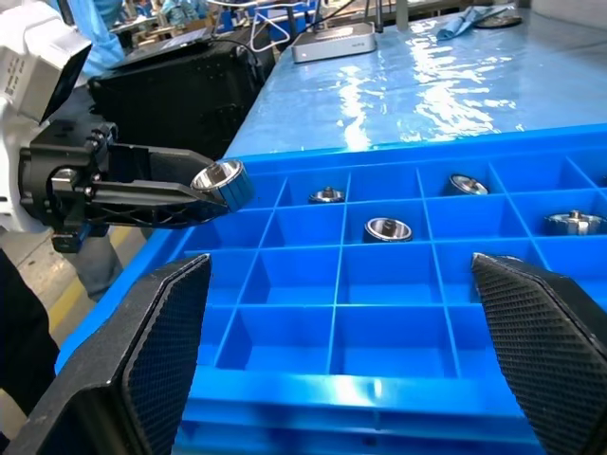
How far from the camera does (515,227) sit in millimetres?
230

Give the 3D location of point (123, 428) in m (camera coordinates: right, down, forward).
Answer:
(-0.028, 0.033, 0.061)

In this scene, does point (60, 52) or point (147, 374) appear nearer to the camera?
point (147, 374)

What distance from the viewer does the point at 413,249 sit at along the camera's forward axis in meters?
0.22

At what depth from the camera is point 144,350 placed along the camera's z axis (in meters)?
0.07

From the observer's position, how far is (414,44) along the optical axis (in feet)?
2.71

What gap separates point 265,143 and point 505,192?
1.070 ft

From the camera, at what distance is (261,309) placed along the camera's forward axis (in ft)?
0.67

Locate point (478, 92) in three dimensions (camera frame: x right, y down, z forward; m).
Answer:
(0.252, -0.187, 0.516)

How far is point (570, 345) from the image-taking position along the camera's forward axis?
6.7 cm

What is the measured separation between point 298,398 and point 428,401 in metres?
0.05

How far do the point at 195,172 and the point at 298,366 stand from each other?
138 mm

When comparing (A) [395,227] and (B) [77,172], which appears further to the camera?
(A) [395,227]

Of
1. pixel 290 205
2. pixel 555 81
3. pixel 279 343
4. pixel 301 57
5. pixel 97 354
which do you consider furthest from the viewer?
pixel 301 57

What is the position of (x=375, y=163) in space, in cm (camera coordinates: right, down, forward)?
(5.9, -4.8, 28.7)

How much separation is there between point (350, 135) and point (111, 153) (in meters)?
0.32

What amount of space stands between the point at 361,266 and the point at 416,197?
0.260 ft

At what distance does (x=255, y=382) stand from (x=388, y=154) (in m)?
0.20

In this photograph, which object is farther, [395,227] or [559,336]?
[395,227]

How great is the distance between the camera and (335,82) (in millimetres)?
691

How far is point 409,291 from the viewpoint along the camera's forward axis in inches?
9.10

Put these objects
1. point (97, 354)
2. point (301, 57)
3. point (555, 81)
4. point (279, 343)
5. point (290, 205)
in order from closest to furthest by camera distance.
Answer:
point (97, 354) < point (279, 343) < point (290, 205) < point (555, 81) < point (301, 57)

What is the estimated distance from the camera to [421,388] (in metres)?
0.13
